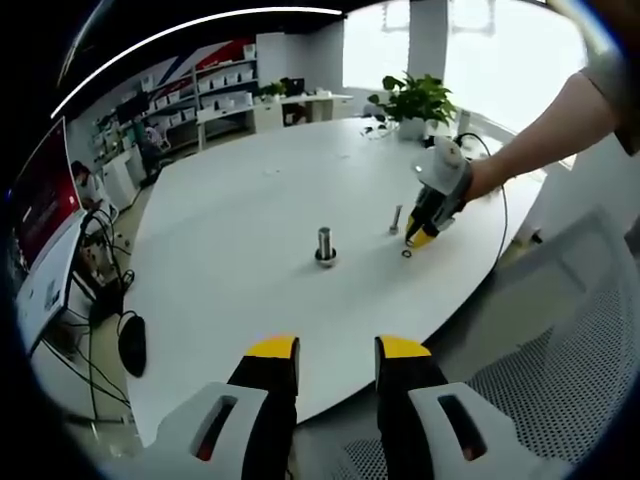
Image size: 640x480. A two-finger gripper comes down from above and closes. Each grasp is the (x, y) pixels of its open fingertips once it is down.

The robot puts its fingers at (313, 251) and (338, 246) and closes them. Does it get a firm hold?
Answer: Yes

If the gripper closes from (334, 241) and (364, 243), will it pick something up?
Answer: No

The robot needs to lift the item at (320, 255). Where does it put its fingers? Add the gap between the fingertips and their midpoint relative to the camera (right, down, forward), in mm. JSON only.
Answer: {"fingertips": [[309, 245], [340, 244]], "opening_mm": 48, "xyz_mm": [-13, 2, 335]}

